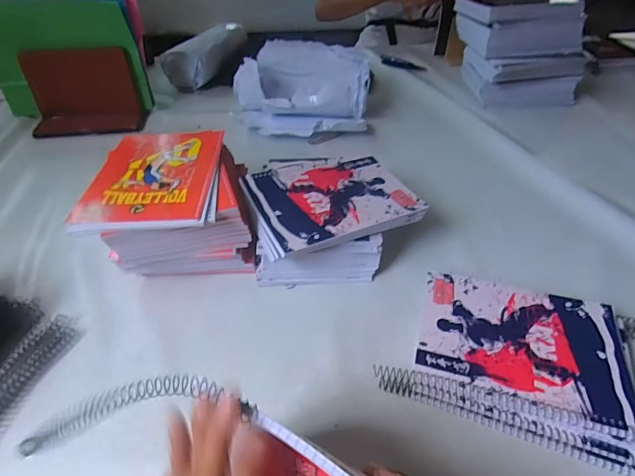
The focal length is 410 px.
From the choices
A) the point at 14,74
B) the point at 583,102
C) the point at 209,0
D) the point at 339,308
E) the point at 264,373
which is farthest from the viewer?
the point at 209,0

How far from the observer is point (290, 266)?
20.02 inches

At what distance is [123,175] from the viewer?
50.5 cm

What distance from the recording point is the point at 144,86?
842 mm

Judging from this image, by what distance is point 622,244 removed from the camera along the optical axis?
0.555 meters

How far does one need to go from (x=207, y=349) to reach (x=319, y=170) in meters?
0.272

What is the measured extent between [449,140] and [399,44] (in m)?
0.672

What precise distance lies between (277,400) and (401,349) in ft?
0.449

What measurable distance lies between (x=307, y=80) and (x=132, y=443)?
30.68 inches

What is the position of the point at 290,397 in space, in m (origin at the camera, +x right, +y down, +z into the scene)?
(-0.027, 0.159, 0.409)

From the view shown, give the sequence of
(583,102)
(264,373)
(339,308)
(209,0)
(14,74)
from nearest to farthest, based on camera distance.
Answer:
1. (264,373)
2. (339,308)
3. (14,74)
4. (583,102)
5. (209,0)

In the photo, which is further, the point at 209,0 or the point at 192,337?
the point at 209,0

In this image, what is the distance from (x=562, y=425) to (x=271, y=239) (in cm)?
33.3

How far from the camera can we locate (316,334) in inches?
18.35

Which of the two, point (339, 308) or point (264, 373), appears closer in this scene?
point (264, 373)

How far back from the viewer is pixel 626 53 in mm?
1113

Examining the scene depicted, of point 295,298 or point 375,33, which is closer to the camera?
point 295,298

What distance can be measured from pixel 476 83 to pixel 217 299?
72.3cm

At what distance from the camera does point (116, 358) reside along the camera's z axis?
1.450ft

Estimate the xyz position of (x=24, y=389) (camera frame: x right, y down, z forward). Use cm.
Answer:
(-29.8, 15.5, 41.6)

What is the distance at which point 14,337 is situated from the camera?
0.451 m

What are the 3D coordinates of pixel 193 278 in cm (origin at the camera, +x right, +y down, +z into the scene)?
(-15.9, 5.2, 52.5)

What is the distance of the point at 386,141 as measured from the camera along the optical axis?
0.785m
